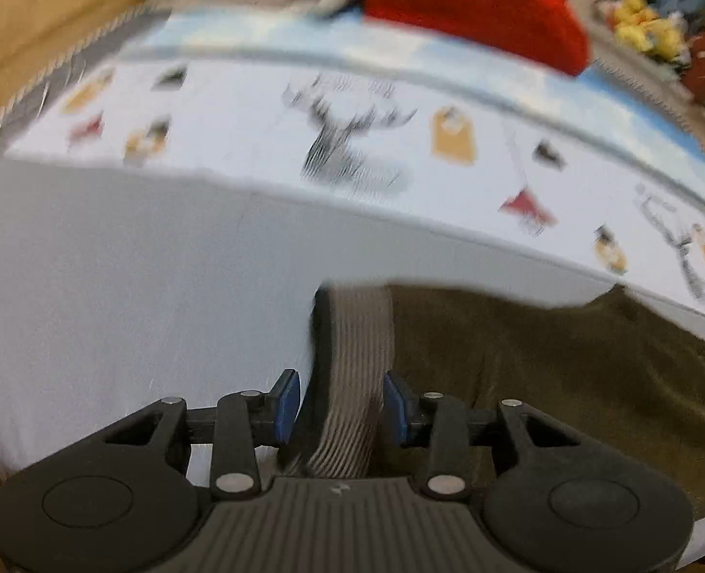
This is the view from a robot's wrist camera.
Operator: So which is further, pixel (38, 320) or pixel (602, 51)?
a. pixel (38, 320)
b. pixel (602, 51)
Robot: b
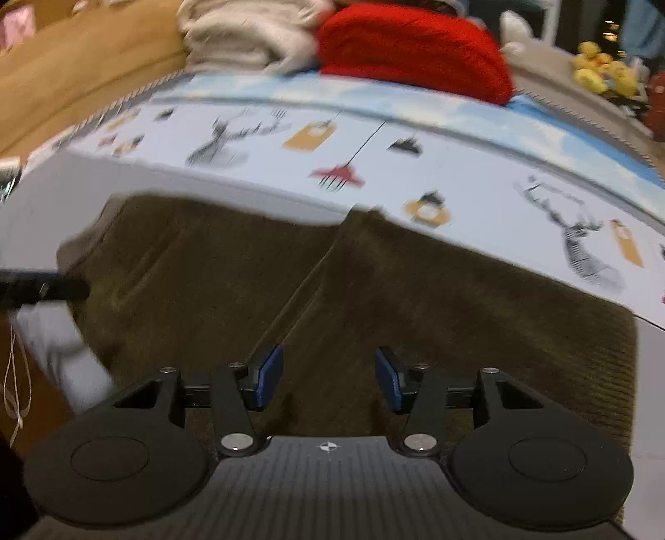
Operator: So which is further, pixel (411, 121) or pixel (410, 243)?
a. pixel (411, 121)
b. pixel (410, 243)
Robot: a
